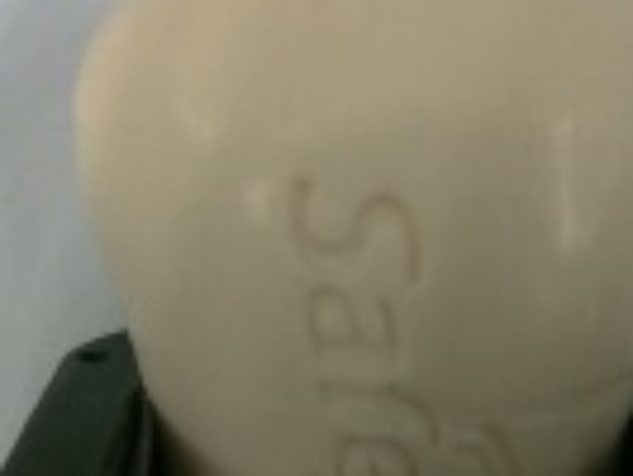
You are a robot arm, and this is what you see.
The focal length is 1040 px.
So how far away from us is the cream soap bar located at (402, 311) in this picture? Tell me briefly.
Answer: The camera is 69 mm from the cream soap bar located at (402, 311).
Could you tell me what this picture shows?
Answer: It's a blurry close-up of a smooth cream-coloured object, which looks like a bar of soap, with letters pressed into its surface and dark gripper parts at the lower edges of the view.
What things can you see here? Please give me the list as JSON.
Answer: ["cream-coloured bar with engraved letters, likely soap", "dark gripper parts", "pale grey-blue background surface"]
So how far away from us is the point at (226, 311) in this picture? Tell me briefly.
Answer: Maybe 73 mm.
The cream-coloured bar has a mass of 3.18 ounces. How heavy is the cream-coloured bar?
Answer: Its mass is 3.18 ounces.
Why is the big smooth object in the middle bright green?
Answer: It isn't green; it's a cream or beige colour.
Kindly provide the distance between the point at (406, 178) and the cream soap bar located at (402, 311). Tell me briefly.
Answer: Roughly 9 mm.
